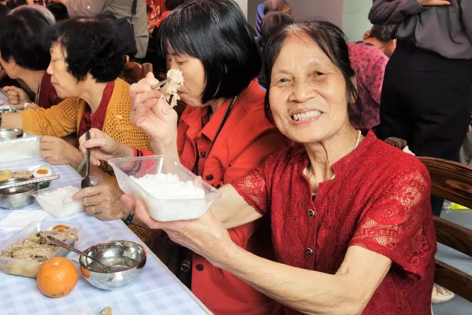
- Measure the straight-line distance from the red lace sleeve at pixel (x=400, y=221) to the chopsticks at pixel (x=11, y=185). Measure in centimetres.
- approx. 79.5 cm
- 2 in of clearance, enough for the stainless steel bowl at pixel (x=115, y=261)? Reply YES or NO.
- NO
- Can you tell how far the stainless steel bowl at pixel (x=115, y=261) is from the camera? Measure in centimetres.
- approx. 126.7 cm
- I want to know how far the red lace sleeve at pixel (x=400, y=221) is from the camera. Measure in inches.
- approx. 45.9 in
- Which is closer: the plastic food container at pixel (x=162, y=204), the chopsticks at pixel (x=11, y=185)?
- the plastic food container
